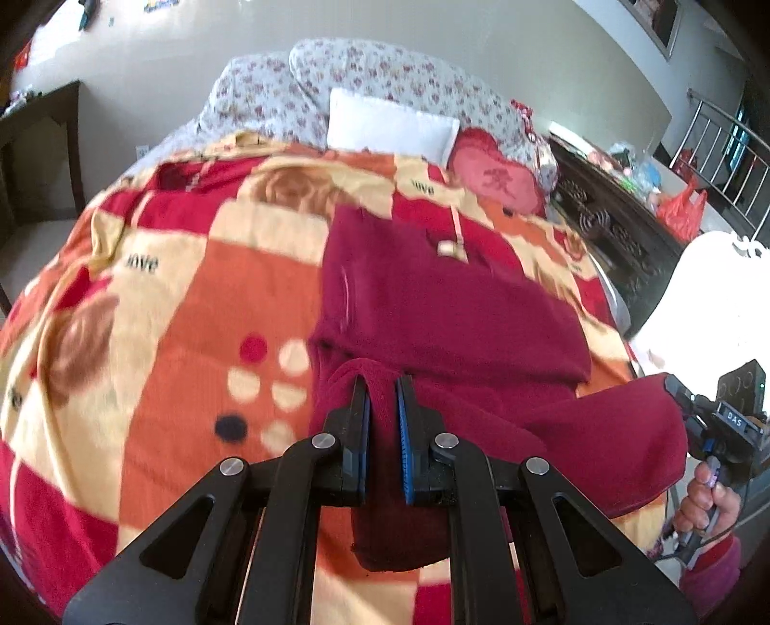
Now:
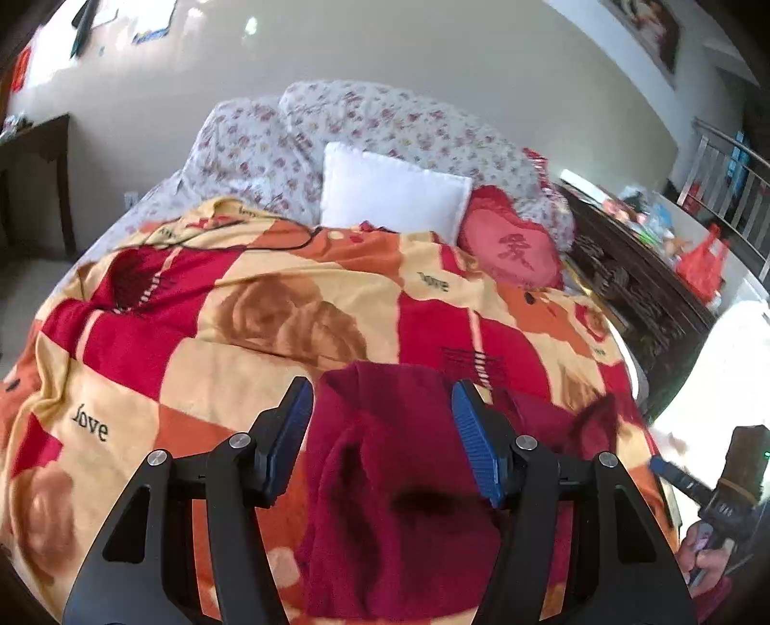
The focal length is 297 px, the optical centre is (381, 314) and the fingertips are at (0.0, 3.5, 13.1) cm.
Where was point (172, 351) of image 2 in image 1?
[220, 207]
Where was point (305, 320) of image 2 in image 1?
[321, 195]
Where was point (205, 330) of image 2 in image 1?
[243, 199]
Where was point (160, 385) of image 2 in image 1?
[209, 225]
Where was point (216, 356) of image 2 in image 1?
[256, 206]
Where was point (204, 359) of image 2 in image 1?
[247, 207]
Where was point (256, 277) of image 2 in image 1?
[284, 167]
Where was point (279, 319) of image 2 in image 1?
[301, 194]
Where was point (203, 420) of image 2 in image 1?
[244, 244]
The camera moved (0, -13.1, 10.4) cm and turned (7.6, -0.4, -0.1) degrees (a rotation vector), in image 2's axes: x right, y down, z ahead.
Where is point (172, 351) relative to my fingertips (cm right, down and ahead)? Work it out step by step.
Same point in image 1: (220, 207)
Lens distortion: too large to triangulate
Depth ~ 22.9 cm
Right of the camera ~ -19.8 cm
Down from the camera ~ 3.5 cm
Offset = (right, down, depth) - fingertips = (-19.8, 3.5, 22.9) - (0.0, 3.5, 13.1) = (-19.8, 0.0, 9.8) cm
If I closed now, would that point be between the fingertips? no
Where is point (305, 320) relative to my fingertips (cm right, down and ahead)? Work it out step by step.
Same point in image 1: (321, 195)
Lens distortion: too large to triangulate
Depth ~ 34.1 cm
Right of the camera ~ -8.9 cm
Down from the camera ~ 0.8 cm
Offset = (right, down, depth) - fingertips = (-8.9, 0.8, 34.1) - (0.0, 3.5, 13.1) = (-8.9, -2.7, 21.0) cm
If I closed now, would that point be between the fingertips? no
